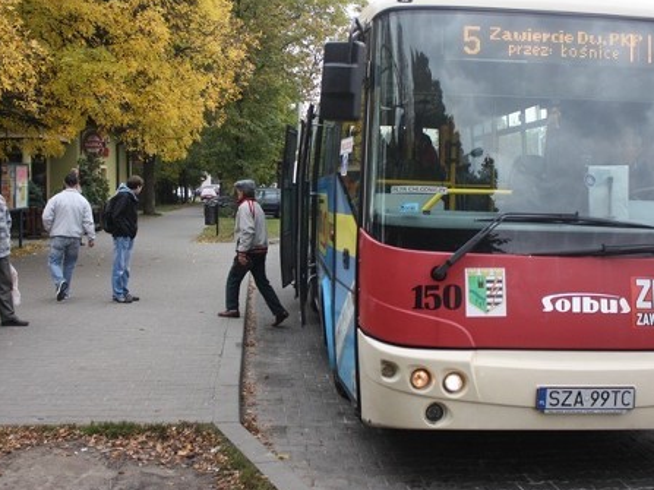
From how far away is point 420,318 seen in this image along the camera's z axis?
179 inches

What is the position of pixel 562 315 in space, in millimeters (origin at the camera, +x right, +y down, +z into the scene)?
(1298, 387, 4568)

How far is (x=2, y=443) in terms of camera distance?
5.40m

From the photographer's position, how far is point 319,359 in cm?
872

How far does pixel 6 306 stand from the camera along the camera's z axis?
31.8 ft

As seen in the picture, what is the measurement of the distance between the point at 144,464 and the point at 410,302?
6.40ft

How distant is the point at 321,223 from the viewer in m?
8.24

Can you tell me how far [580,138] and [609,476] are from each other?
2.08 metres

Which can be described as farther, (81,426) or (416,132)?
(81,426)

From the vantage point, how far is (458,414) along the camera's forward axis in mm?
4545

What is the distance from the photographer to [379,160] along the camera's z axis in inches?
193

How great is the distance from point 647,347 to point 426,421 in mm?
1304

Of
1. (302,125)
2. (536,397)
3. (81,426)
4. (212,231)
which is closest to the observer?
(536,397)

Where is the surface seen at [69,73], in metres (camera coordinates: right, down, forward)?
(-4.51, -3.00, 14.53)

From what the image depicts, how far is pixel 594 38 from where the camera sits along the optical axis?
494 centimetres

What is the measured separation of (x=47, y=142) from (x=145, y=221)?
19.1 meters

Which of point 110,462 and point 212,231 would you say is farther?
point 212,231

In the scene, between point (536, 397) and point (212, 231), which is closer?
point (536, 397)

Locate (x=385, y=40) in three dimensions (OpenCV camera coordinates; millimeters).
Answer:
(349, -1220, 4913)

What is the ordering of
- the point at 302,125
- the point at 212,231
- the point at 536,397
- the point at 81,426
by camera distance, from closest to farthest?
the point at 536,397 < the point at 81,426 < the point at 302,125 < the point at 212,231

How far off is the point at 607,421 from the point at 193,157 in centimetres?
4272

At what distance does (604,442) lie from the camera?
5841 millimetres

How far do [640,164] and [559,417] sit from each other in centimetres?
156
